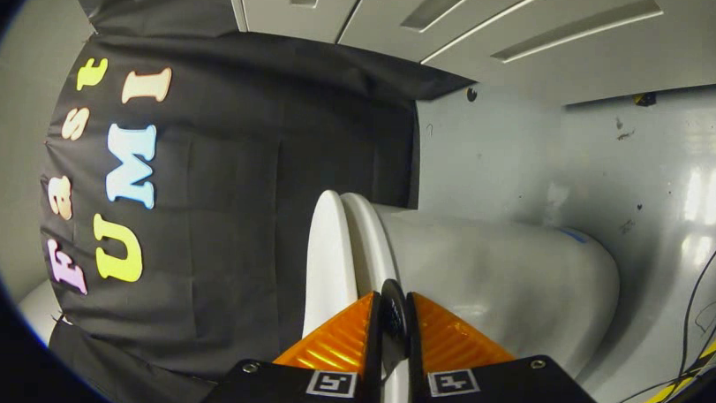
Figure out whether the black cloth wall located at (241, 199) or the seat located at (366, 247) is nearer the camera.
seat

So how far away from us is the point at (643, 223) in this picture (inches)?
10.7

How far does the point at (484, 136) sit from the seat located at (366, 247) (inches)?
23.7

